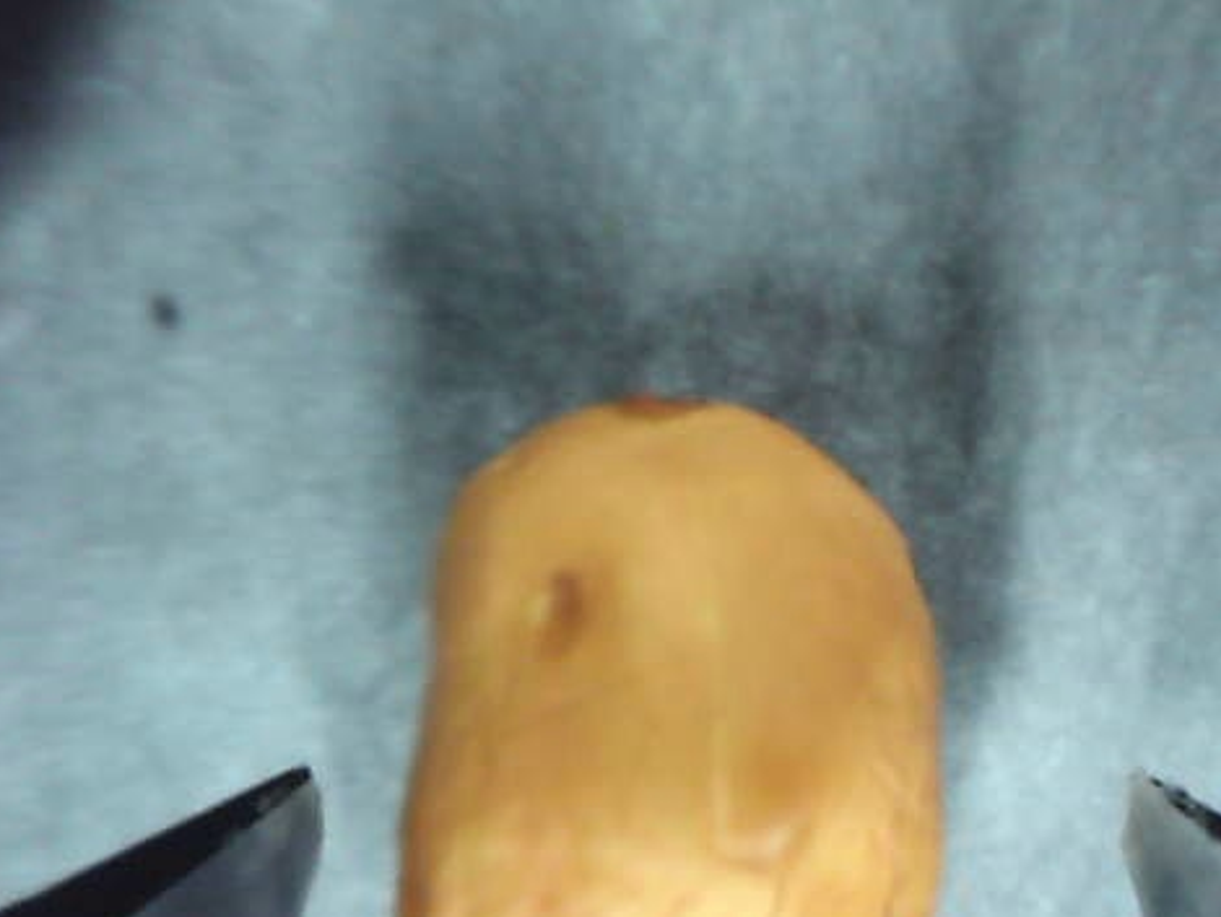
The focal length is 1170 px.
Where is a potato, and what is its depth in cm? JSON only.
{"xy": [668, 788], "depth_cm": 10.0}
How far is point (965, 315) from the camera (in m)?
0.14
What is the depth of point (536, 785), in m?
0.10
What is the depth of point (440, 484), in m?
0.15
